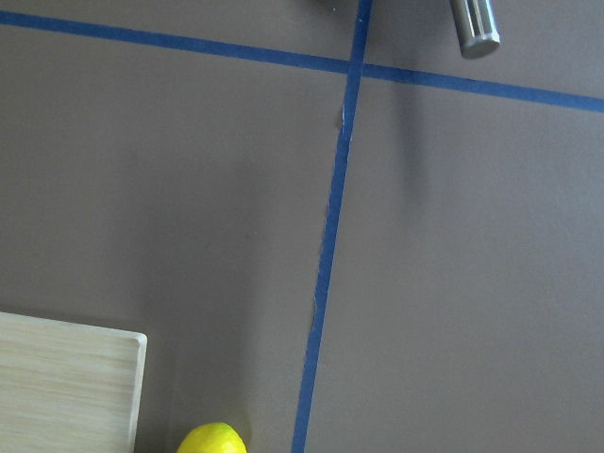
Input: How far from the camera would you say the surface at (160, 375) is in millimeters?
Output: 342 mm
Input: I'm wondering how far the surface at (77, 23) is from the surface at (584, 384). Give it in millimeters.
Output: 488 mm
Input: Tell me the distance from the viewpoint to the surface at (47, 279). Give it in millimeters.
Output: 341 mm
Input: Tell me how far into the scene the surface at (210, 128) sits, measured from the camera. Give it in millimeters.
Output: 338 mm
Input: Along the viewing direction, how far away is the surface at (45, 313) in millimeters?
Output: 340 mm
Input: Tell me how far into the scene the surface at (288, 263) sits, measured from the camera. Give it in millimeters.
Output: 341 mm
